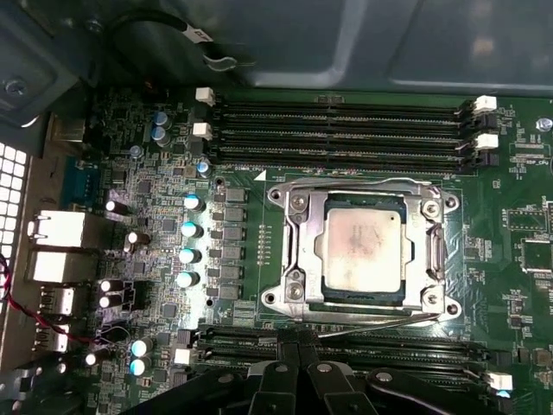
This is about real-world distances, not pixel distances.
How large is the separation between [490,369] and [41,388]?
0.215 m

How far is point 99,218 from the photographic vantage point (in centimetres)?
17.7

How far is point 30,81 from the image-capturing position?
0.441 feet

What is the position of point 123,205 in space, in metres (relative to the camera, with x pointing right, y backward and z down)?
(-0.085, -0.190, -0.004)

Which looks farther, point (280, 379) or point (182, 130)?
point (182, 130)

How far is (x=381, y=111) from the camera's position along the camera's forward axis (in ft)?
0.619

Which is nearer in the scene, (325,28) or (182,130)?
(325,28)

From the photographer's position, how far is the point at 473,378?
0.536ft

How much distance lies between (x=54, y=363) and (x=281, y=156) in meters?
0.157

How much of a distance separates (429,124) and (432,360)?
0.407 feet

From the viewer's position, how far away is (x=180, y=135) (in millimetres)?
197

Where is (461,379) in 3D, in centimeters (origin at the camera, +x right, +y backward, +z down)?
(9.1, -16.5, 8.2)

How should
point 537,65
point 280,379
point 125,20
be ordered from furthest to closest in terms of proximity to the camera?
point 537,65, point 125,20, point 280,379

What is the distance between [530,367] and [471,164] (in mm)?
106

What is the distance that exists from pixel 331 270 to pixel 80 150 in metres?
0.150

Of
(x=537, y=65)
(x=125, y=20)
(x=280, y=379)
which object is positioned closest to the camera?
(x=280, y=379)

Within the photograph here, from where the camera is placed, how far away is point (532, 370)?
0.555ft

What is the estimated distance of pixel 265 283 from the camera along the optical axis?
0.182 meters

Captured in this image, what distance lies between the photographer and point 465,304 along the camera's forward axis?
176 millimetres

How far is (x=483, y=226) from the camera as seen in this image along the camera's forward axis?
0.181 m

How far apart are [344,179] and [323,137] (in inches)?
1.01

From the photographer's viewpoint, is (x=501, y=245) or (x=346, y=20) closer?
(x=346, y=20)

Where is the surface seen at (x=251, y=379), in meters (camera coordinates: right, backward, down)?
(-0.008, -0.107, 0.052)
